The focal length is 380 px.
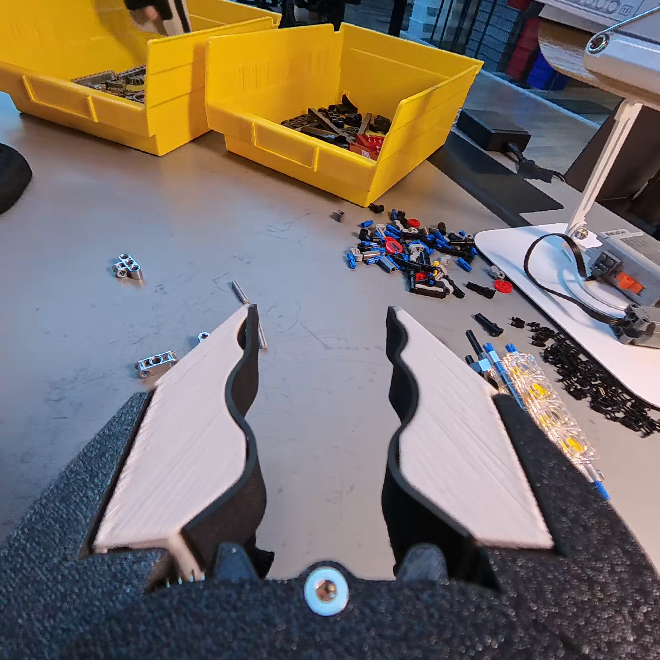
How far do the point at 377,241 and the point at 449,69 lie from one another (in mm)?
337

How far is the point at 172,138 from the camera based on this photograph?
16.56 inches

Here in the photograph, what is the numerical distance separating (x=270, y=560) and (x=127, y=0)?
1.994 ft

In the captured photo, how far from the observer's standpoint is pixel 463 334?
0.287 metres

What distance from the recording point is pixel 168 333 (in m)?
0.245

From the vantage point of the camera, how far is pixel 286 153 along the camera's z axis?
0.394 meters

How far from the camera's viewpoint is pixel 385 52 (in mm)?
553

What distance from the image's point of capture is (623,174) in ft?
6.988

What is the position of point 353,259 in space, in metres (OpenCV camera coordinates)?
(0.020, -0.059, 0.325)

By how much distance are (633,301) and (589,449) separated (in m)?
0.223

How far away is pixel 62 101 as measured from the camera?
1.276 feet

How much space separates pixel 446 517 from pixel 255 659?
3.7 cm

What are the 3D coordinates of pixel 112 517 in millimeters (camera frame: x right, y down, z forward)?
(-38, 33, 63)

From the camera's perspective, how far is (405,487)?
0.227 ft

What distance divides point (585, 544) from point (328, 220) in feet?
1.144

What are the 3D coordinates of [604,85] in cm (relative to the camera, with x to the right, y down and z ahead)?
(19.5, -17.3, 28.1)

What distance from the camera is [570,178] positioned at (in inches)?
78.08

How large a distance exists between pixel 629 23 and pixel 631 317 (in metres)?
0.194
